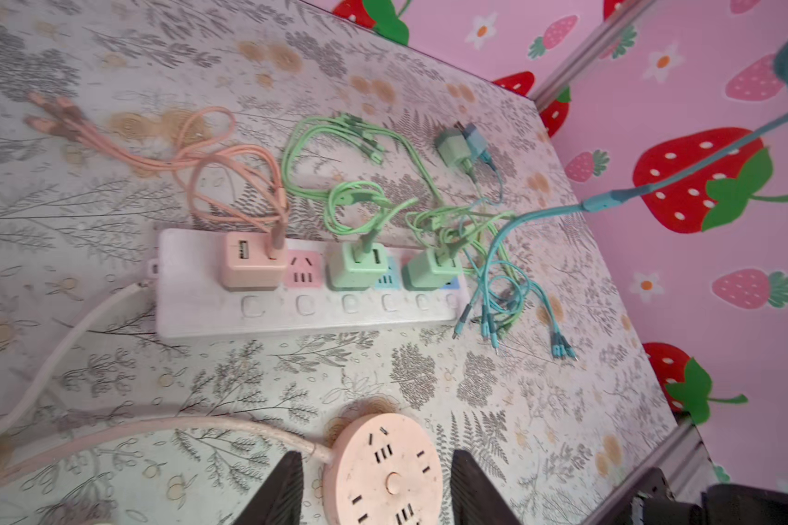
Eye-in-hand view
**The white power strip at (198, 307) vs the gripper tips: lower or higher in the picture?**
Higher.

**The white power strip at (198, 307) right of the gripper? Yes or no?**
No.

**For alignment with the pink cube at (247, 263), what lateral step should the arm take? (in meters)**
Left: 0.08 m.

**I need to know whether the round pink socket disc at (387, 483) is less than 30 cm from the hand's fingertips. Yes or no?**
Yes.

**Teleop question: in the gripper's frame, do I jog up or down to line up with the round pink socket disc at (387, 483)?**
Down.

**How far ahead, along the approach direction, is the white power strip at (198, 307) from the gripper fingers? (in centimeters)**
~13 cm.

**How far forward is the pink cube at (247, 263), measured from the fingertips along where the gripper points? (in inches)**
~5 in.

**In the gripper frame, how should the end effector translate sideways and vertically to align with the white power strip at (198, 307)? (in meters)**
Left: 0.13 m / down: 0.02 m.

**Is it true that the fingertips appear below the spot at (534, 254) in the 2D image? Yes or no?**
Yes.

